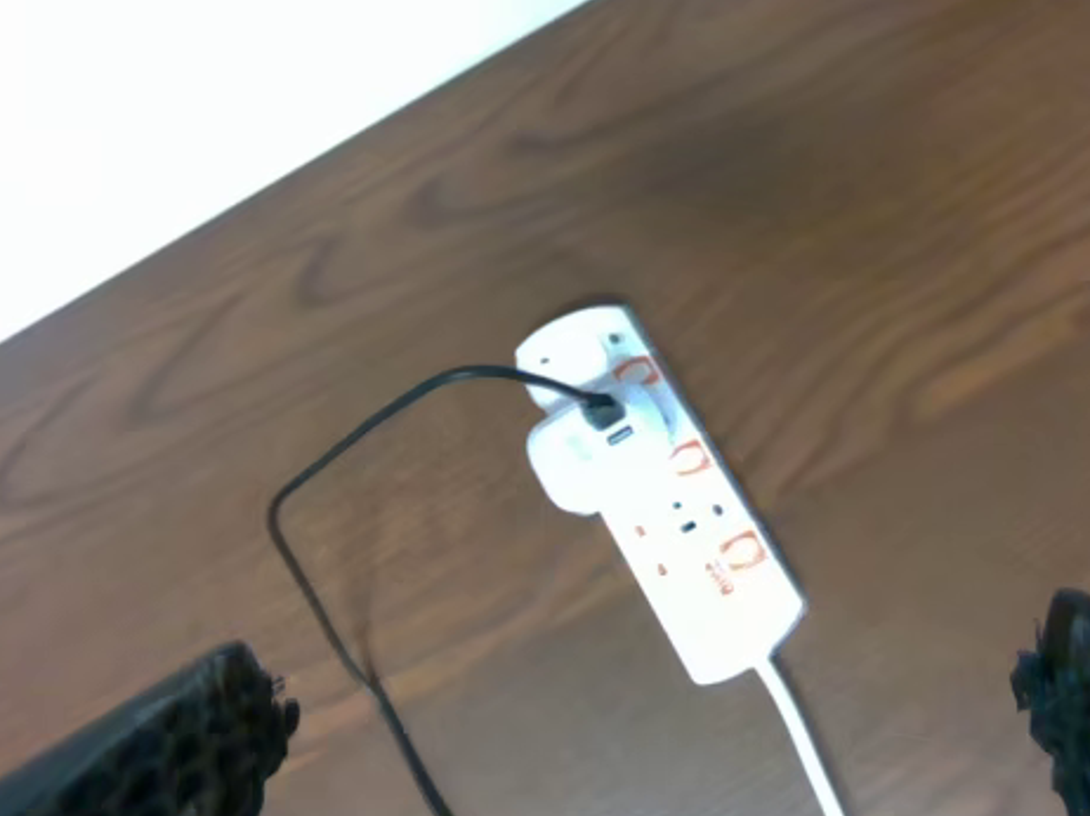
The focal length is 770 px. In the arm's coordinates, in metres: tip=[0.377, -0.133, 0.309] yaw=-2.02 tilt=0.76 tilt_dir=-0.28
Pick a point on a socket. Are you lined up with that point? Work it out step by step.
Socket: at (654, 477)
Where the gripper would land if it went straight down: (722, 662)
Offset right in the image ≈ -0.031 m
Offset up in the image ≈ 0.090 m
Image right, in the arm's axes = (cos(yaw), sin(yaw)) = (cos(-2.02), sin(-2.02)) = (-0.434, -0.901)
Image up, in the arm's axes = (-sin(yaw), cos(yaw)) = (0.901, -0.434)
Move = offset right · image right + offset up · image up = -0.031 · (-0.434, -0.901) + 0.090 · (0.901, -0.434) = (0.095, -0.011) m
New position = tip + move = (0.377, -0.133) + (0.095, -0.011) = (0.472, -0.144) m
Length of the move = √(0.095² + (-0.011)²) = 0.096 m
Lined up (within 0.02 m)? 0.096 ≥ 0.02, so no
